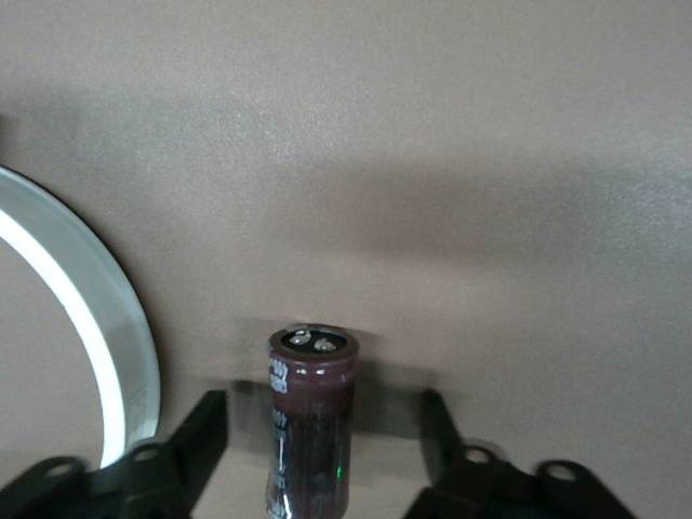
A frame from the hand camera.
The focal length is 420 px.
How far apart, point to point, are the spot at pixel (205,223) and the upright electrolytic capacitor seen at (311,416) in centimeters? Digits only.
7.4
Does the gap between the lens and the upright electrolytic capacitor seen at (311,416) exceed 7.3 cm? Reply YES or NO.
YES
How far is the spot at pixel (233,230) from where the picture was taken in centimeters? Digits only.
14.5
